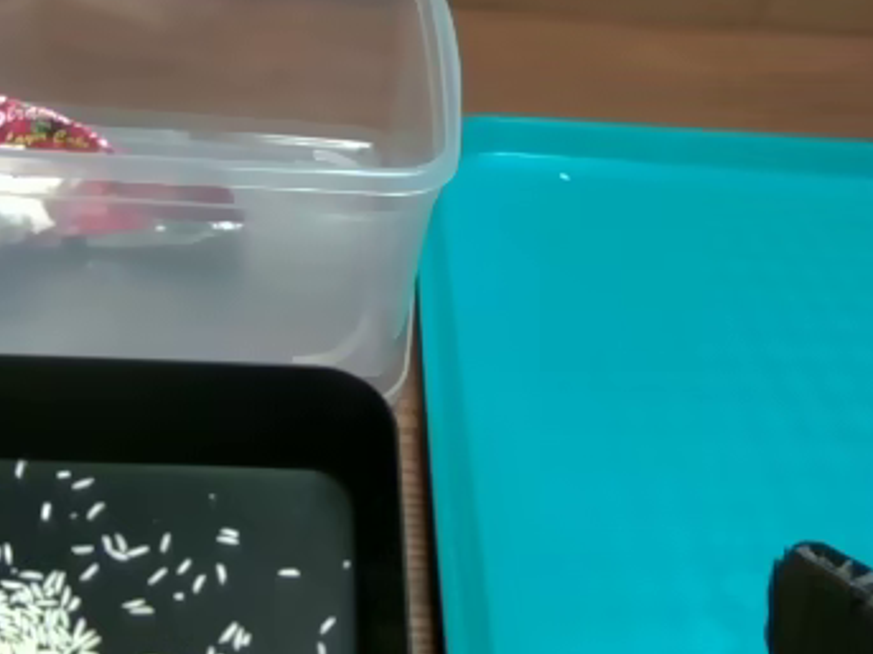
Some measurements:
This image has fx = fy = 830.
Prompt: Estimate how far from the lens the black tray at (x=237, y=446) is.
Response: About 26.9 cm

Prompt: Which side would I find the black tray on relative to my fingers, left or right?
Response: Left

